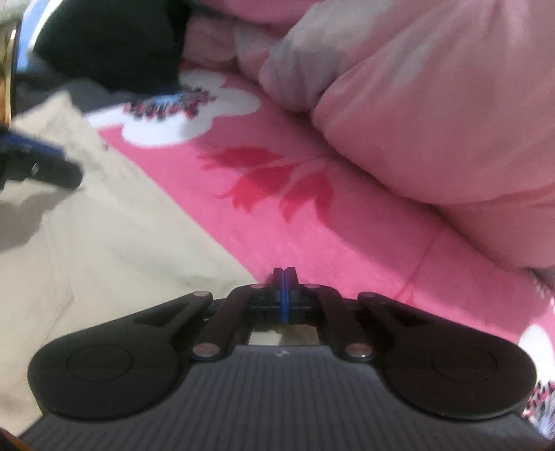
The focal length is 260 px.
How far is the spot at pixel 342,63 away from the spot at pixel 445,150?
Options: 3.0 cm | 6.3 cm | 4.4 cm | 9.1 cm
9.1 cm
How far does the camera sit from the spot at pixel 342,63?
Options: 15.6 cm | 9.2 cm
15.6 cm
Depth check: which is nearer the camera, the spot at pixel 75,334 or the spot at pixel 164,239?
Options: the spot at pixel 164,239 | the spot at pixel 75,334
the spot at pixel 75,334
